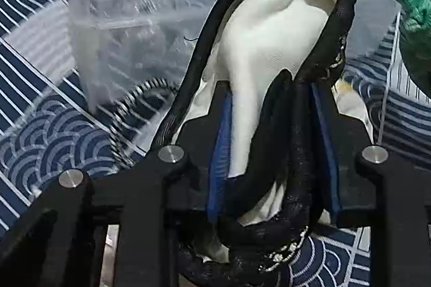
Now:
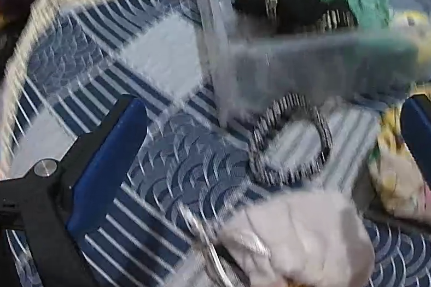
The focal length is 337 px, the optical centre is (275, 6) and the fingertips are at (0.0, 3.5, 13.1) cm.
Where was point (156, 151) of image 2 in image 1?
[26, 134]
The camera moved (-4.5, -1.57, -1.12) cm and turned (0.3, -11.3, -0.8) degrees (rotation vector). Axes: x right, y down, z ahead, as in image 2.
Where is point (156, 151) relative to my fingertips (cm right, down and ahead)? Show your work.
In image 1: (26, 134)
Lens distortion: too large to triangulate
Depth by eye ~ 19.6 cm
Right of the camera ~ -7.8 cm
Down from the camera ~ 9.5 cm
From the fingertips = (right, down, depth) - fingertips = (-7.8, 9.5, 19.6) - (0.0, 3.5, 13.1) = (-7.8, 6.0, 6.5) cm
Between the fingers? no
